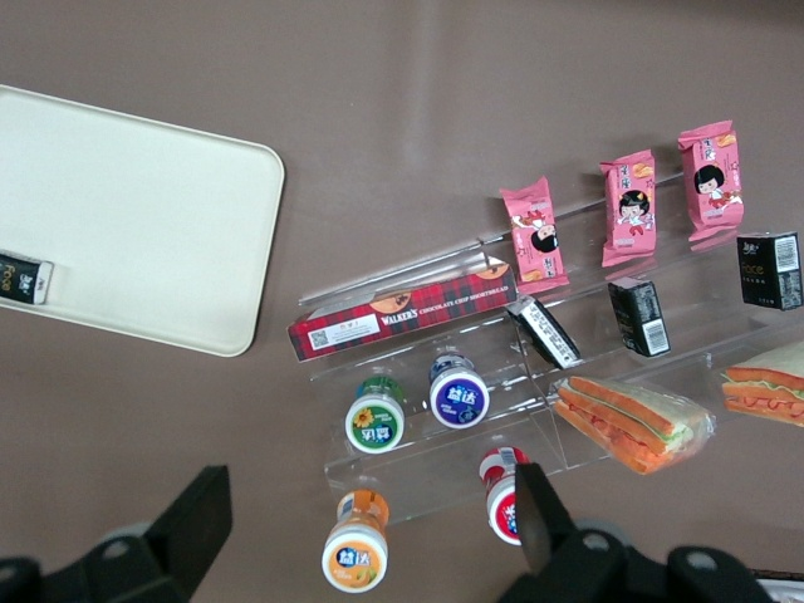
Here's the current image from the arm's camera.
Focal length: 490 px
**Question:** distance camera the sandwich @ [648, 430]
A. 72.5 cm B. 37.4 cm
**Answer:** B. 37.4 cm

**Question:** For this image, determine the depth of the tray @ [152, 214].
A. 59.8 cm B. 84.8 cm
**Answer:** A. 59.8 cm

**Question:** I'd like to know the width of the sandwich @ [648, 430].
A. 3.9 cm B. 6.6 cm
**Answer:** B. 6.6 cm

